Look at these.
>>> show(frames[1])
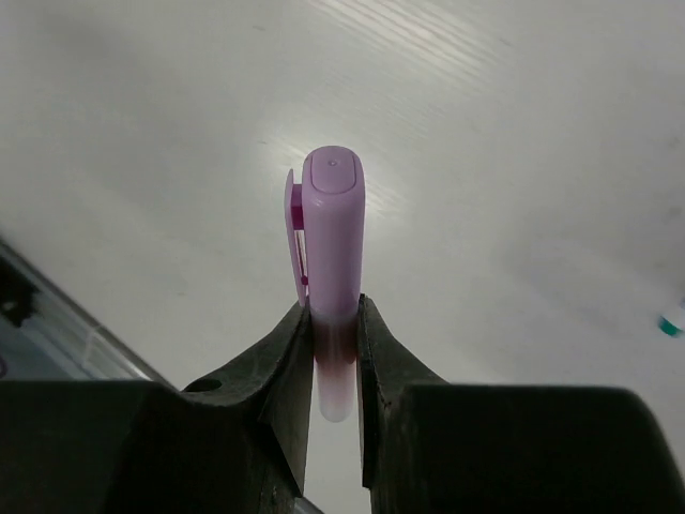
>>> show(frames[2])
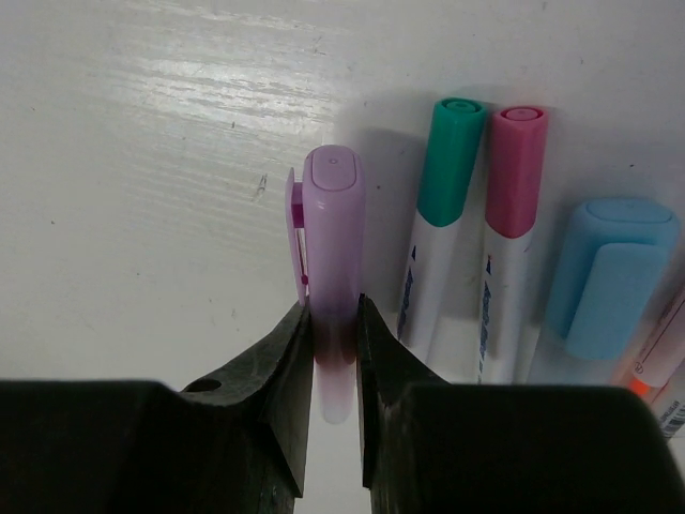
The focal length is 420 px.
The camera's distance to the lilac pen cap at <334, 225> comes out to 97 millimetres.
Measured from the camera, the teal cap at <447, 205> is 110 millimetres away.
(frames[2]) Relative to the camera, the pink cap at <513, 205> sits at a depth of 105 millimetres.
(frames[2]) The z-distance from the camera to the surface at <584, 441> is 32 millimetres.
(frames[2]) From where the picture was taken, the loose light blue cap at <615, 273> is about 102 millimetres away.
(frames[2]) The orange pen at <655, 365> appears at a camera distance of 129 millimetres.
